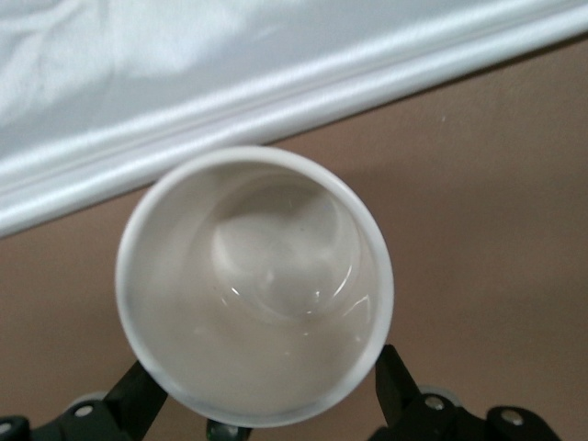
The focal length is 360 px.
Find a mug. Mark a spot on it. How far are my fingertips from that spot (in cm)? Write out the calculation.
Where the fingertips would meet: at (272, 351), depth ≈ 16.4 cm
Mug: at (256, 285), depth ≈ 18.8 cm
Forward = object depth − fingertip depth = 18.8 − 16.4 = 2.4 cm
Right of the fingertips ≈ -1.0 cm
Down from the fingertips ≈ -2.6 cm
Straight-line distance = √(forward² + right² + down²) = √(2.4² + (-1.0)² + (-2.6)²) = 3.7 cm
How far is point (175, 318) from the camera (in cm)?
14.3
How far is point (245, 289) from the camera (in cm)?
18.7
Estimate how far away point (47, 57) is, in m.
0.201
